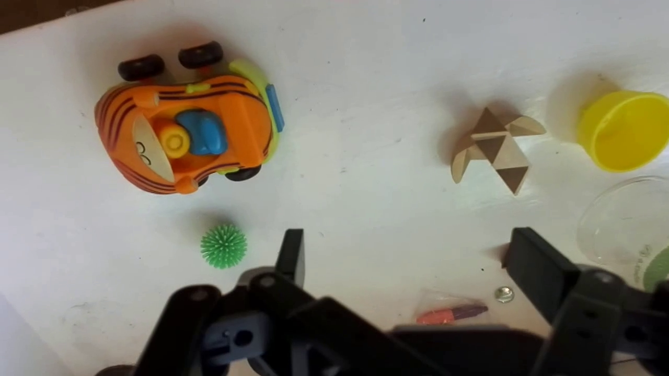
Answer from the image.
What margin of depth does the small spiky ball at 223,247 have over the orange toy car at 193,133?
70 mm
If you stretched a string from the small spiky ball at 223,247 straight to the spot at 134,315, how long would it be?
156 mm
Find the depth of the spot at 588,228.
350 mm
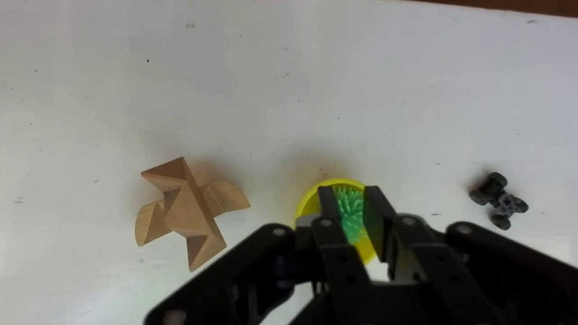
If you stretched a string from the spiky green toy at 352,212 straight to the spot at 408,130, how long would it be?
83 mm
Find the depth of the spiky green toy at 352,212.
200 mm
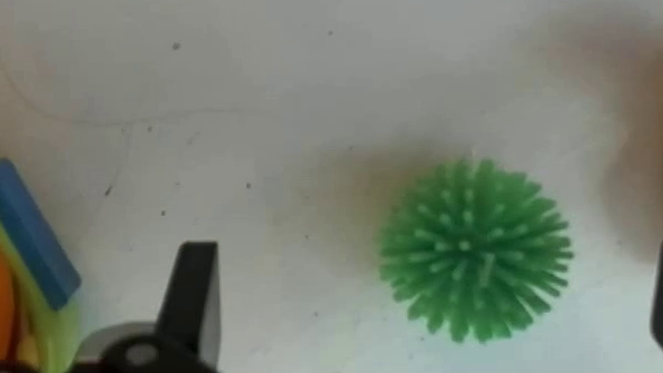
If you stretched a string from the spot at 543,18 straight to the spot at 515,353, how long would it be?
79 mm
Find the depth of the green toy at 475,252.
168 mm
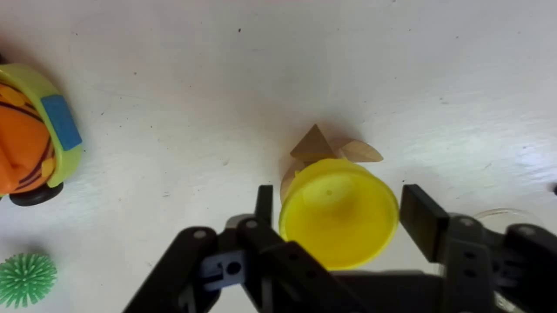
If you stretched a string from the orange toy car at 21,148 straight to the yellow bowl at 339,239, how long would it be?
176 mm
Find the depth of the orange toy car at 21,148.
168 mm
